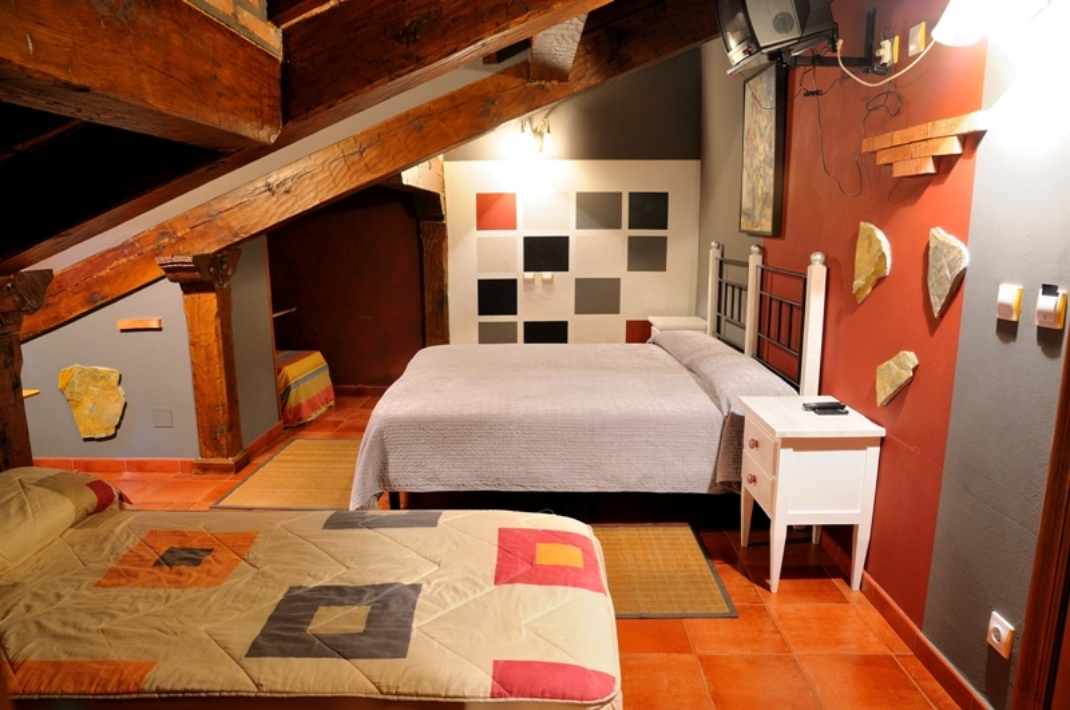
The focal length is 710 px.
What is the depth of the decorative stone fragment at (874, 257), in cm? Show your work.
Opposite edges: (867, 221), (859, 303)
Physical span: about 29.6 cm
Apparent span = sqrt((867 - 859)^2 + (303 - 221)^2) = 82 px
Distance = focal length * physical span / apparent span = 710 * 29.6 / 82 = 256.3 cm
